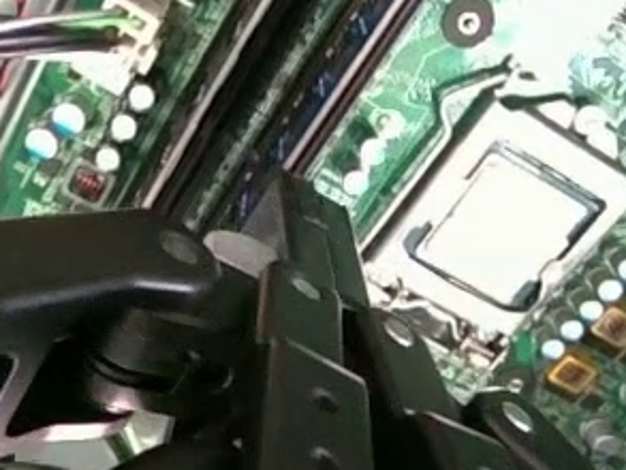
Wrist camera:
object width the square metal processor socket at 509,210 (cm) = 6
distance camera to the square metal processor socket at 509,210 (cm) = 21
